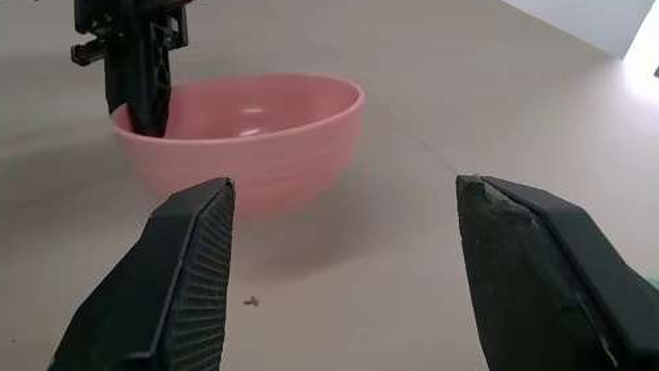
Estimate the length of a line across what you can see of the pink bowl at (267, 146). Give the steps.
Actual size ≈ 12.8 cm
Opposite edges: (124, 146), (354, 146)
Size in the image = 354 − 124 = 230 px
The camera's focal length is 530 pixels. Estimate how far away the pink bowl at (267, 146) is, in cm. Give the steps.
Distance from the camera = focal length × actual size ÷ size in the image = 530 × 12.8 ÷ 230 = 29.5 cm
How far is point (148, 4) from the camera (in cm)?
30.2
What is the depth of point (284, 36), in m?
0.627
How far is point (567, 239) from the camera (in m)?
0.068
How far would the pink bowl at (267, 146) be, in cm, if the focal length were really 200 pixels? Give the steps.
Distance from the camera = focal length × actual size ÷ size in the image = 200 × 12.8 ÷ 230 = 11.1 cm
